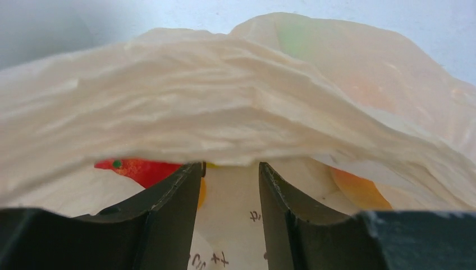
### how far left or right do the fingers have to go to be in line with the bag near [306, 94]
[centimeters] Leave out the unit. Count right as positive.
6.5

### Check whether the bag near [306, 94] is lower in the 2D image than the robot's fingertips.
no

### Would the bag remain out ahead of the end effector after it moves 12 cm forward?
no

